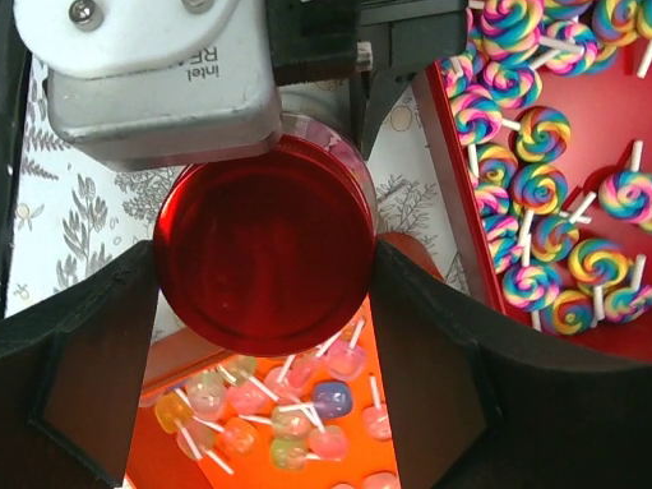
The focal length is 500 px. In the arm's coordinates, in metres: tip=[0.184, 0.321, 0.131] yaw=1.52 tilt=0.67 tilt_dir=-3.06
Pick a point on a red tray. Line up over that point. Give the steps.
Red tray: at (614, 109)
Spot straight below the gripper: (265, 252)
Gap right in the image ≈ 0.154 m
Gap up in the image ≈ 0.039 m
Image right, in the arm's axes = (cos(yaw), sin(yaw)) = (cos(1.52), sin(1.52)) = (0.051, 0.999)
Image up, in the arm's axes = (-sin(yaw), cos(yaw)) = (-0.999, 0.051)
Move = gap right × image right + gap up × image up = 0.154 × (0.051, 0.999) + 0.039 × (-0.999, 0.051) = (-0.031, 0.156) m
New position = tip + move = (0.184, 0.321) + (-0.031, 0.156) = (0.153, 0.477) m
Length of the move = √((-0.031)² + 0.156²) = 0.159 m
Lined up before the move (within 0.02 m)? 0.159 ≥ 0.02, so no
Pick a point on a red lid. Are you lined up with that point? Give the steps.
Red lid: at (264, 239)
Spot straight below the gripper: (265, 252)
Gap right in the image ≈ 0.001 m
Gap up in the image ≈ 0.010 m
Image right, in the arm's axes = (cos(yaw), sin(yaw)) = (cos(1.52), sin(1.52)) = (0.051, 0.999)
Image up, in the arm's axes = (-sin(yaw), cos(yaw)) = (-0.999, 0.051)
Move = gap right × image right + gap up × image up = 0.001 × (0.051, 0.999) + 0.010 × (-0.999, 0.051) = (-0.010, 0.002) m
New position = tip + move = (0.184, 0.321) + (-0.010, 0.002) = (0.174, 0.323) m
Length of the move = √((-0.010)² + 0.002²) = 0.010 m
Lined up (within 0.02 m)? 0.010 < 0.02, so yes
